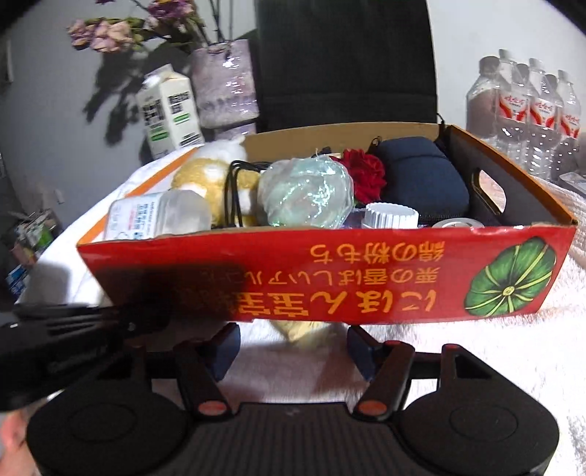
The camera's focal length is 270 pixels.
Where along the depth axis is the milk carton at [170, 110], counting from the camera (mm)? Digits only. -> 355
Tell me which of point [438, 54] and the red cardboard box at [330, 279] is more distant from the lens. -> point [438, 54]
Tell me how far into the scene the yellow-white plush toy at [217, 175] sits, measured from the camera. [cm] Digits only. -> 19.4
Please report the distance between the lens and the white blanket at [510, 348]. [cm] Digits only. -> 11.3
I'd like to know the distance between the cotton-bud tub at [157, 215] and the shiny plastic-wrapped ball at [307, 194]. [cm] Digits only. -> 9.5
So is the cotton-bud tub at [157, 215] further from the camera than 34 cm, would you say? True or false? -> False.
